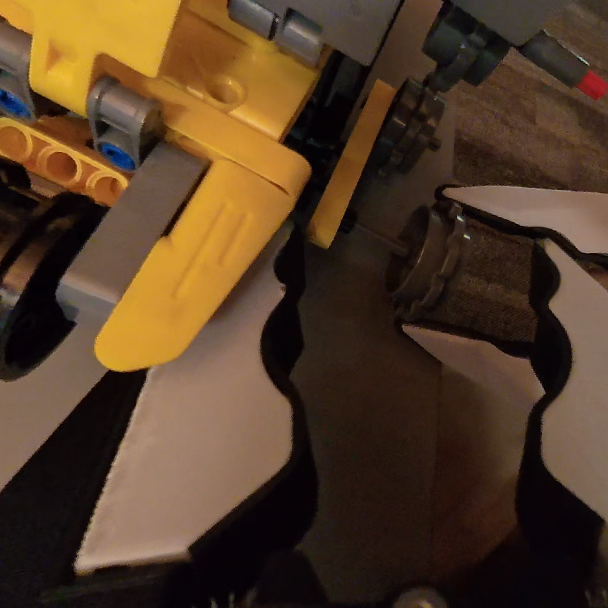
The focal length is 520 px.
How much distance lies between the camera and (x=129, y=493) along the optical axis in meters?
0.076

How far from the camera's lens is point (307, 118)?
133 mm

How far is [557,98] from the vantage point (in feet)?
4.753

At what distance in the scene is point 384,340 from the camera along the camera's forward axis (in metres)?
0.173

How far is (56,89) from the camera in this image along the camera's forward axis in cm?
9.1

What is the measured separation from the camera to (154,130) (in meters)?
0.095

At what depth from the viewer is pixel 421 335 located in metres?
0.168

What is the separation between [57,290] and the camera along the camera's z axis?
3.47 inches

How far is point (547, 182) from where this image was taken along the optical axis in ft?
4.244
